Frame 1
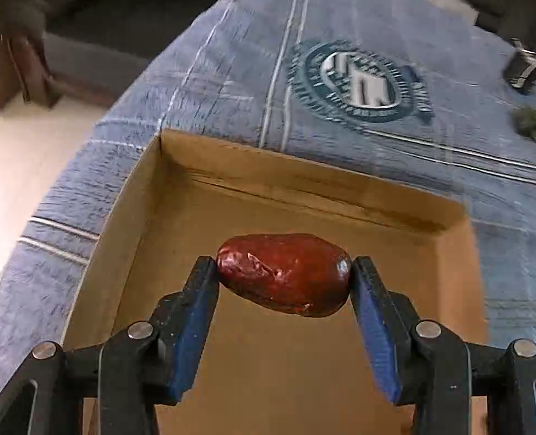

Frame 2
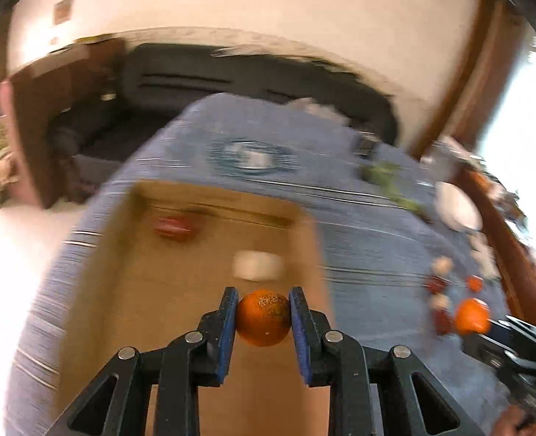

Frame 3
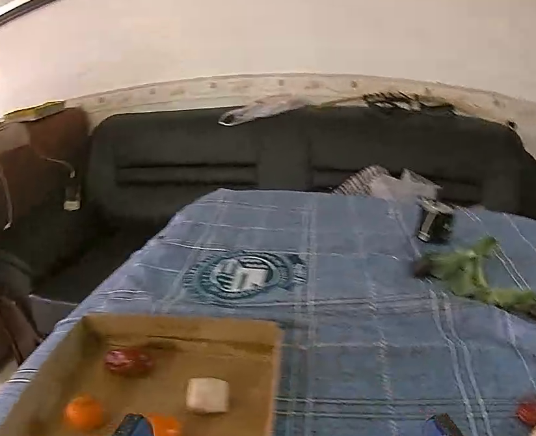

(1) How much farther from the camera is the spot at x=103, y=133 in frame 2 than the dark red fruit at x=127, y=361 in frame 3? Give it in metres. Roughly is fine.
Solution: 0.62 m
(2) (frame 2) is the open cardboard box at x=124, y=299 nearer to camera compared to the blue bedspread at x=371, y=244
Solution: yes
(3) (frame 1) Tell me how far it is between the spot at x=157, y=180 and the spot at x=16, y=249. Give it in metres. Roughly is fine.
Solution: about 0.10 m
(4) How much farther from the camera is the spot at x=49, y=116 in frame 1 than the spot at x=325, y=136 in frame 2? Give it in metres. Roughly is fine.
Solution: 0.56 m
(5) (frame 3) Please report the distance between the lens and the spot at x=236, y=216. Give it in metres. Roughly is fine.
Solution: about 0.68 m
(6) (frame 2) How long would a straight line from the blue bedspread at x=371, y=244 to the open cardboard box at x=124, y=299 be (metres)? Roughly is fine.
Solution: about 0.31 m
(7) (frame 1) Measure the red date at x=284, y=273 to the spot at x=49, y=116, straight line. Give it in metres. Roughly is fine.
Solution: about 1.37 m
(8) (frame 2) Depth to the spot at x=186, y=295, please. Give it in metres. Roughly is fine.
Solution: about 0.18 m
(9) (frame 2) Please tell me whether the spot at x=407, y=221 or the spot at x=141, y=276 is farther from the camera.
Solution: the spot at x=407, y=221
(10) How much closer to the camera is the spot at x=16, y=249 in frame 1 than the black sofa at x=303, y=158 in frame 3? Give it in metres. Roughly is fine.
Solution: 1.26 m
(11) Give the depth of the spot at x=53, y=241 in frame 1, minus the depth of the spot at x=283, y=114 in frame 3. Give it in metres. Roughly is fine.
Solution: -1.30 m
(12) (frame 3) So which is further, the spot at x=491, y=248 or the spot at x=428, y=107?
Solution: the spot at x=428, y=107
